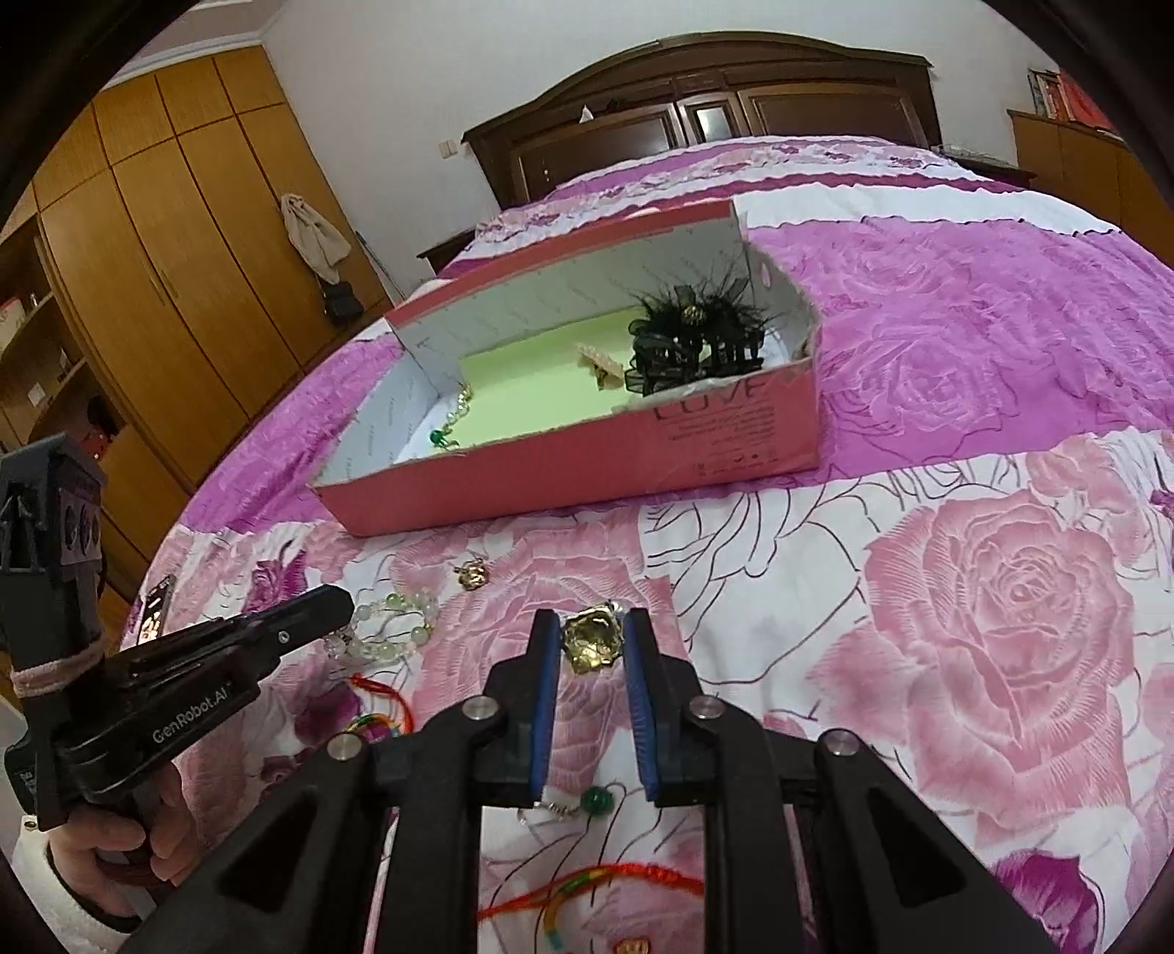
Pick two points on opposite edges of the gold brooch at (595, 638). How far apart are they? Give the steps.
Physical size: about 1.8 cm
Edges: (588, 608), (603, 668)
Apparent size = sqrt((603 - 588)^2 + (668 - 608)^2) = 62 px
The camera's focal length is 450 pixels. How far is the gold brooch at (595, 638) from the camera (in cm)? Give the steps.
Depth = focal length * physical size / apparent size = 450 * 1.8 / 62 = 13.1 cm
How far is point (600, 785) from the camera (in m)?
0.118
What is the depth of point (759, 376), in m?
0.145
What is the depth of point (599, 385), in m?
0.269
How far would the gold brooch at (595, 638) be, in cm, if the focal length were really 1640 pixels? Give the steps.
Depth = focal length * physical size / apparent size = 1640 * 1.8 / 62 = 47.6 cm
